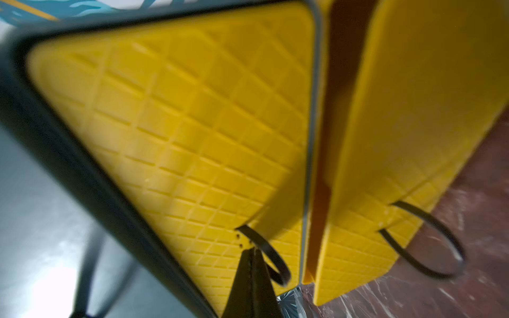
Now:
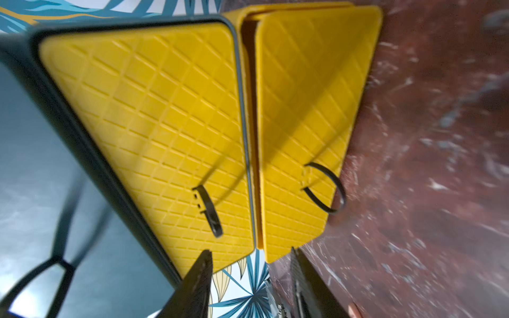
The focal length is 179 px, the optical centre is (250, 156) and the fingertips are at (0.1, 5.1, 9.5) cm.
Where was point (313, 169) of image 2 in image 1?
[399, 209]
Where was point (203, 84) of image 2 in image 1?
[262, 100]
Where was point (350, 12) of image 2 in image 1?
out of view
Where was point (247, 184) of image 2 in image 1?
[302, 220]
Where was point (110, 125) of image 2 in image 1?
[134, 163]
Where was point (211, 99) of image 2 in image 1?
[271, 120]
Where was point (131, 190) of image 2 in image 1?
[162, 234]
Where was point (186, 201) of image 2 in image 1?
[226, 241]
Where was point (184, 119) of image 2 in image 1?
[232, 148]
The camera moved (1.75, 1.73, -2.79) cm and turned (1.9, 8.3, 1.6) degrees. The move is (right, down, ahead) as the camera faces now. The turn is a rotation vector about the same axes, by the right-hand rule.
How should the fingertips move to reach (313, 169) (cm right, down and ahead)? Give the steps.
Match in image 1: (399, 209)
Lens distortion: small
With the camera's turn undone = (399, 209) rotated by (-1.9, -8.3, -1.6) degrees = (362, 206)
Shift in x = 362 − 313 = 49 px
Pixels from centre = 362 − 250 = 112 px
Depth = (focal length × move right − pixels from centre × move ahead) ÷ shift = (179 × 1.75 − 112 × (-2.79)) ÷ 49 = (313.25 − (-312.48)) ÷ 49 = 625.73 ÷ 49 = 12.8 cm
Right of the camera = (x − centre x) × depth ÷ focal length = (313 − 250) × 12.8 ÷ 179 = 4.5 cm
Down from the camera = (y − centre y) × depth ÷ focal length = (169 − 156) × 12.8 ÷ 179 = 0.9 cm
From the fingertips = (right, down, depth) − fingertips = (4.5, 0.9, 12.8) − (0.1, 5.1, 9.5) = (4.4, -4.2, 3.3) cm
Between the fingers? no
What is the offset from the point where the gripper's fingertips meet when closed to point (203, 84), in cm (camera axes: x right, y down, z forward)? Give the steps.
Match in image 1: (262, 100)
Lens distortion: small
With the camera's turn undone = (262, 100) rotated by (-1.9, -8.3, -1.6) degrees = (235, 106)
Shift in x = 235 − 203 = 32 px
Pixels from centre = 235 − 250 = -15 px
Depth = (focal length × move right − pixels from centre × move ahead) ÷ shift = (179 × 1.75 − (-15) × (-2.79)) ÷ 32 = (313.25 − 41.85) ÷ 32 = 271.4 ÷ 32 = 8.5 cm
Right of the camera ≈ -2.2 cm
Down from the camera ≈ -3.2 cm
From the fingertips = (right, down, depth) − fingertips = (-2.2, -3.2, 8.5) − (0.1, 5.1, 9.5) = (-2.3, -8.3, -1.0) cm
Between the fingers? no
